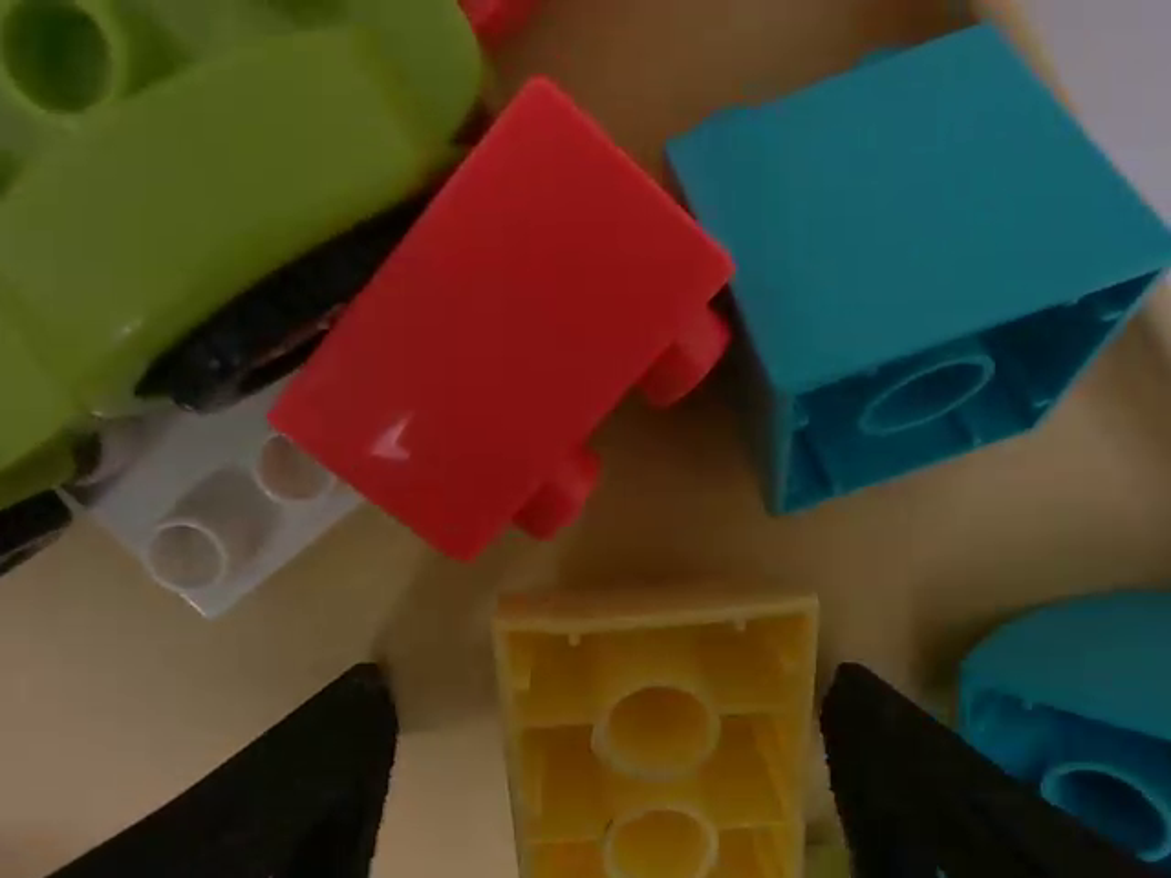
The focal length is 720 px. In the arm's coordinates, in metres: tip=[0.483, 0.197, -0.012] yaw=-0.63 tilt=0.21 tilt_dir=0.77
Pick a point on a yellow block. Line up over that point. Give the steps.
Yellow block: pixel (659, 730)
Going straight down, the gripper lands at: (604, 705)
Gap right in the picture: about 0.006 m
Gap up in the picture: about 0.007 m, after correcting for the viewing angle (in raw pixels, the point is below the landing spot)
Picture right, in the arm's axes = (cos(yaw), sin(yaw)) = (cos(-0.63), sin(-0.63)) = (0.808, -0.589)
Picture up, in the arm's axes = (-sin(yaw), cos(yaw)) = (0.589, 0.808)
Move = gap right * picture right + gap up * picture up = 0.006 * (0.808, -0.589) + 0.007 * (0.589, 0.808) = (0.009, 0.002) m
Goal = tip + move = (0.483, 0.197) + (0.009, 0.002) = (0.492, 0.199) m
Distance to move = sqrt(0.009^2 + 0.002^2) = 0.009 m
Already lined up (within 0.02 m)? 0.009 < 0.02, so yes
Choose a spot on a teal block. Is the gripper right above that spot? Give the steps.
Teal block: pixel (906, 220)
Going straight down, the gripper lands at: (604, 705)
Gap right in the picture: about 0.024 m
Gap up in the picture: about 0.060 m
Picture right, in the arm's axes = (cos(yaw), sin(yaw)) = (cos(-0.63), sin(-0.63)) = (0.808, -0.589)
Picture up, in the arm's axes = (-sin(yaw), cos(yaw)) = (0.589, 0.808)
Move = gap right * picture right + gap up * picture up = 0.024 * (0.808, -0.589) + 0.060 * (0.589, 0.808) = (0.055, 0.034) m
Goal = tip + move = (0.483, 0.197) + (0.055, 0.034) = (0.538, 0.231) m
Distance to move = sqrt(0.055^2 + 0.034^2) = 0.065 m
Lined up (within 0.02 m)? 0.065 >= 0.02, so no
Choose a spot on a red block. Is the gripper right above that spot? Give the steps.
Red block: pixel (515, 321)
Going straight down, the gripper lands at: (604, 705)
Gap right in the picture: about -0.007 m
Gap up in the picture: about 0.053 m
Picture right, in the arm's axes = (cos(yaw), sin(yaw)) = (cos(-0.63), sin(-0.63)) = (0.808, -0.589)
Picture up, in the arm's axes = (-sin(yaw), cos(yaw)) = (0.589, 0.808)
Move = gap right * picture right + gap up * picture up = -0.007 * (0.808, -0.589) + 0.053 * (0.589, 0.808) = (0.026, 0.047) m
Goal = tip + move = (0.483, 0.197) + (0.026, 0.047) = (0.509, 0.244) m
Distance to move = sqrt(0.026^2 + 0.047^2) = 0.054 m
Lined up (within 0.02 m)? 0.054 >= 0.02, so no
